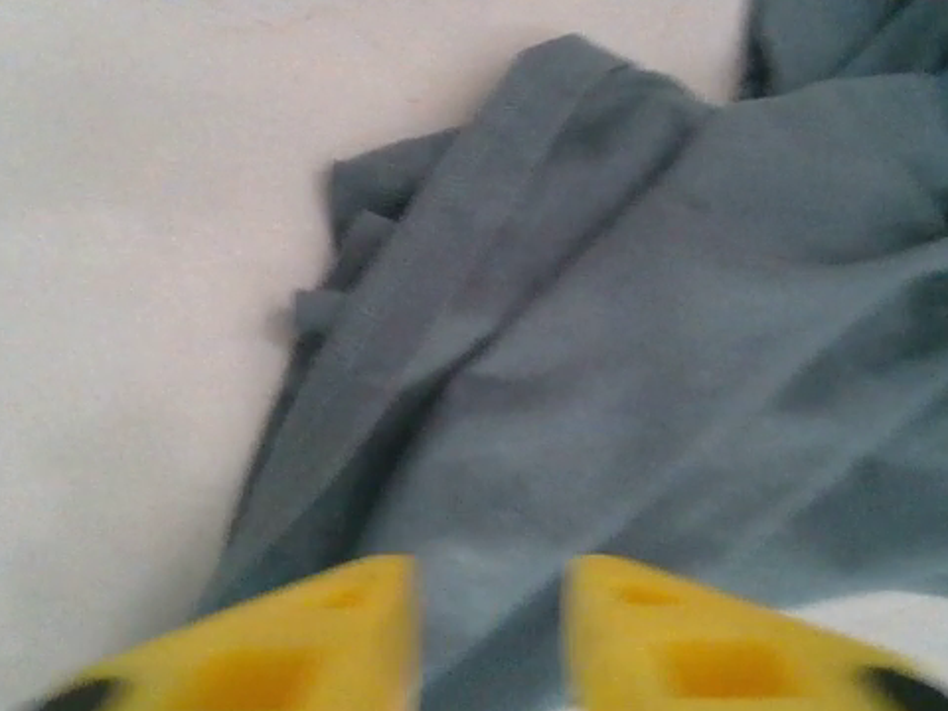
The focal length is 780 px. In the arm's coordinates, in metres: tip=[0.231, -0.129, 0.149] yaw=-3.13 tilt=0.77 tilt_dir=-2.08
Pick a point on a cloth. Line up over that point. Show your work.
Cloth: at (769, 346)
Where the gripper would land: (293, 528)
Gap right in the image ≈ 0.130 m
Gap up in the image ≈ 0.049 m
Image right, in the arm's axes = (cos(yaw), sin(yaw)) = (cos(-3.13), sin(-3.13)) = (-1.000, -0.012)
Image up, in the arm's axes = (-sin(yaw), cos(yaw)) = (0.012, -1.000)
Move = gap right × image right + gap up × image up = 0.130 × (-1.000, -0.012) + 0.049 × (0.012, -1.000) = (-0.129, -0.051) m
Target = tip + move = (0.231, -0.129) + (-0.129, -0.051) = (0.102, -0.180) m
Distance to move = √((-0.129)² + (-0.051)²) = 0.139 m
Lined up before the move (within 0.02 m)? 0.139 ≥ 0.02, so no
